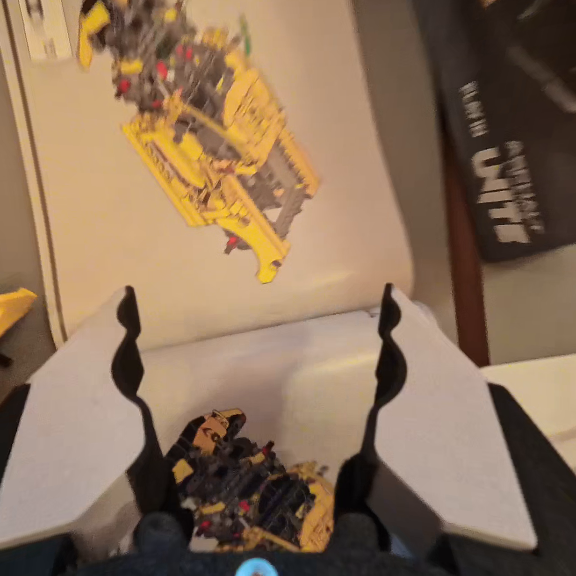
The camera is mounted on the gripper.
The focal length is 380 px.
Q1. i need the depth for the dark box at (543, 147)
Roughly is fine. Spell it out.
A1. Twenty centimetres

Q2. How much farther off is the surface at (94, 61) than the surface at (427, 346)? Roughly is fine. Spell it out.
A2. Ten centimetres

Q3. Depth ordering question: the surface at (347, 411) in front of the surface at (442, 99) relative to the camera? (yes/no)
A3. Yes

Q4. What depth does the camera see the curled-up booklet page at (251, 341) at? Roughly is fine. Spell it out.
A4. Nineteen centimetres

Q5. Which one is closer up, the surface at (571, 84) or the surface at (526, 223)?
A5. The surface at (571, 84)

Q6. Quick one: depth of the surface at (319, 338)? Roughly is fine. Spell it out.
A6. Nineteen centimetres

